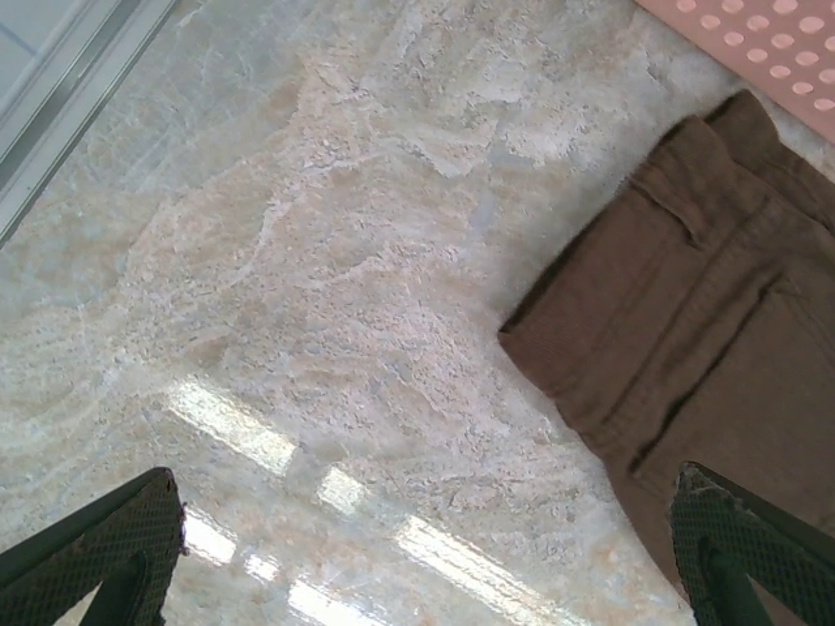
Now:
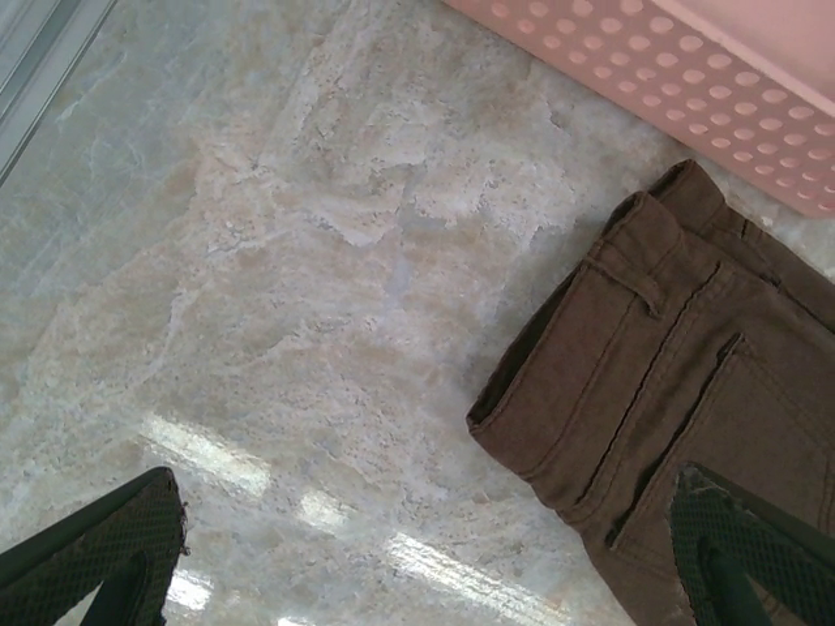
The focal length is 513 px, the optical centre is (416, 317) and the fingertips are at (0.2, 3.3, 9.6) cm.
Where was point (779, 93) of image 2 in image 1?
out of view
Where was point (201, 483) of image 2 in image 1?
[275, 390]
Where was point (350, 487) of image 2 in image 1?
[416, 412]
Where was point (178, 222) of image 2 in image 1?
[278, 135]
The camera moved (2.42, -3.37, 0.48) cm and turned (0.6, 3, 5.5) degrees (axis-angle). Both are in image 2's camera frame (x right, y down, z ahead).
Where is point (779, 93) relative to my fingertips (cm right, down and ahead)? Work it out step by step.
Same point in image 1: out of view, so can't triangulate
Depth by eye ≈ 21.3 cm
Right of the camera ≈ 15.3 cm
Down from the camera ≈ -9.5 cm
Offset = (right, down, depth) - fingertips = (15.3, -9.5, 21.3) - (0.2, 3.3, 9.6) = (15.1, -12.8, 11.7) cm
Between the fingers? no
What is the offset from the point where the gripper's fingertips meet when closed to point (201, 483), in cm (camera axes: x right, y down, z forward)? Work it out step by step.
Same point in image 1: (275, 390)
Lens distortion: small
With the camera's turn undone = (275, 390) rotated by (-0.6, -3, -5.5) degrees = (254, 411)
Shift in y = 411 - 483 = -72 px
Pixels from centre = 411 - 317 = 94 px
Depth = (focal length × move down - pixels from centre × move ahead) / shift = (513 × (-3.37) - 94 × 0.48) / (-72) = (-1728.81 - 45.12) / (-72) = -1773.93 / (-72) = 24.6 cm
Right of the camera = (x - centre x) × depth / focal length = (201 - 416) × 24.6 / 513 = -10.3 cm
Down from the camera = (y - centre y) × depth / focal length = (483 - 317) × 24.6 / 513 = 8.0 cm
Offset = (right, down, depth) - fingertips = (-10.3, 8.0, 24.6) - (0.2, 3.3, 9.6) = (-10.5, 4.7, 15.0) cm
Between the fingers? no
